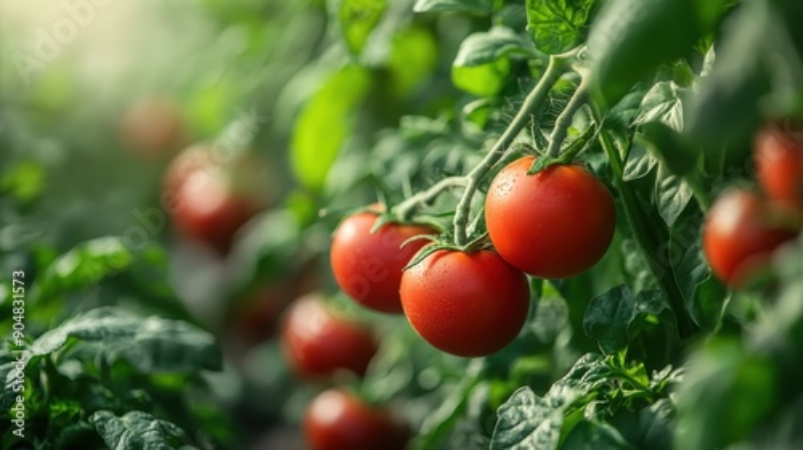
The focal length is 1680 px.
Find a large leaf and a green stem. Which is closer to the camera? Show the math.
Large leaf: pixel (135, 341), depth: about 78.3 cm
Green stem: pixel (646, 237), depth: about 69.3 cm
Comparison: 69.3 < 78.3
Answer: green stem
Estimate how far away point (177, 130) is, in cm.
125.3
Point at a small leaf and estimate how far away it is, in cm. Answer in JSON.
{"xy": [326, 124], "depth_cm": 97.9}
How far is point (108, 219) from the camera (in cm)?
113.1
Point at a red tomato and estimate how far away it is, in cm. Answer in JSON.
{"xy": [466, 301], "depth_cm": 65.5}
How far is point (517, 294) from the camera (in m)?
0.666
